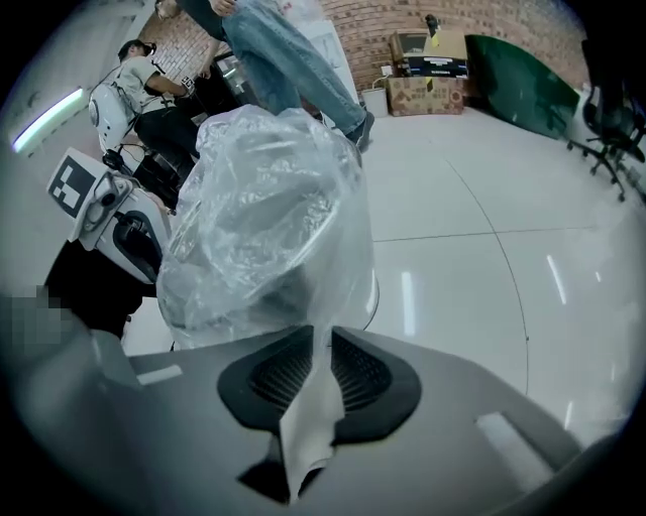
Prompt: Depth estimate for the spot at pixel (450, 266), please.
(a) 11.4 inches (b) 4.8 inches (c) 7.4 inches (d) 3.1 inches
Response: (a) 11.4 inches

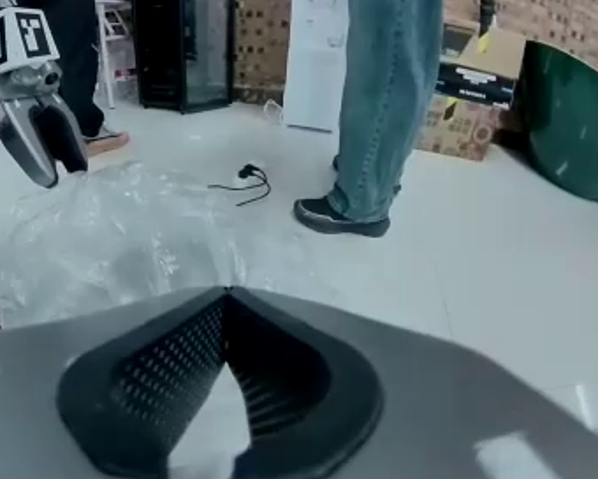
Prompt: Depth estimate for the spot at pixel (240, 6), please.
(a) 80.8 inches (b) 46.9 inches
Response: (b) 46.9 inches

